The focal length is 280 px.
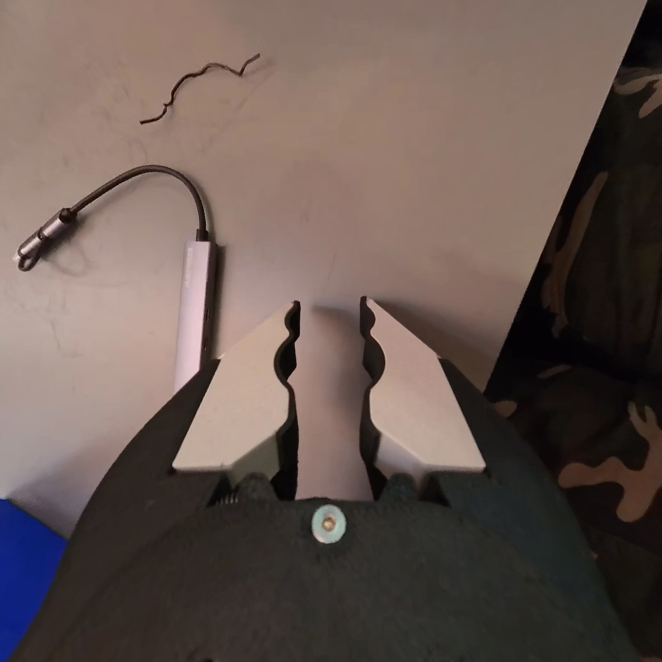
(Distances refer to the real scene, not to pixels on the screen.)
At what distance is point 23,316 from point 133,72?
0.201 m

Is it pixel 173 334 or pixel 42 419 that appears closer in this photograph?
pixel 173 334

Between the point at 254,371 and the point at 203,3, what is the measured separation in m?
0.247

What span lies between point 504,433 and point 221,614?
6.7cm

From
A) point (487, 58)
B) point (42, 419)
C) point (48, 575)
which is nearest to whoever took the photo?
point (487, 58)

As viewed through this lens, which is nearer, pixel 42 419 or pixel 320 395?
pixel 320 395

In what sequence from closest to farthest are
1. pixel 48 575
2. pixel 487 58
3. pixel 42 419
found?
pixel 487 58 < pixel 48 575 < pixel 42 419

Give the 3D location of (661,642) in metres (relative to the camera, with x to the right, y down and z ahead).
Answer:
(0.161, 0.152, 0.135)

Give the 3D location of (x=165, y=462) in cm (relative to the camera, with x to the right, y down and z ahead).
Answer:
(-3.7, 3.0, 6.3)

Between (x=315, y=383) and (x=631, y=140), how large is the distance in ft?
0.877

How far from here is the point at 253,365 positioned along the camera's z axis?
9.0 centimetres

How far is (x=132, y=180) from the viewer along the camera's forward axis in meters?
0.193

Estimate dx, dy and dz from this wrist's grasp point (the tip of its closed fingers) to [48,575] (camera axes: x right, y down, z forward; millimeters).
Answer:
(-182, 173, 27)

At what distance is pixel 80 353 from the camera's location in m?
0.207

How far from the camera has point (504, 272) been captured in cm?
14.0

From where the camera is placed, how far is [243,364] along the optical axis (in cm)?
9.1

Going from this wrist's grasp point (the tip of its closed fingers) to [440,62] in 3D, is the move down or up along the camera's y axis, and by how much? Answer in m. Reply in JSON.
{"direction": "up", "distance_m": 0.125}

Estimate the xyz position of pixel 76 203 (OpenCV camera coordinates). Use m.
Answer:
(-0.189, -0.095, 0.206)

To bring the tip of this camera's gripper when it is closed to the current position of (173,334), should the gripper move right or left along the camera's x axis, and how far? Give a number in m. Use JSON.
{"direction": "left", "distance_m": 0.106}

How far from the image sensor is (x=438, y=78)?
14.6 cm

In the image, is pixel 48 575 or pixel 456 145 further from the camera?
pixel 48 575

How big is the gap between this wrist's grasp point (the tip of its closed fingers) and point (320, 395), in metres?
0.055

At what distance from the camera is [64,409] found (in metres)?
0.212

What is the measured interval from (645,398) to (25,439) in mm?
455

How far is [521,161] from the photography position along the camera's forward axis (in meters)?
0.137

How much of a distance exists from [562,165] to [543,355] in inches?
7.12

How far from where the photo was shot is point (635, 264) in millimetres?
189
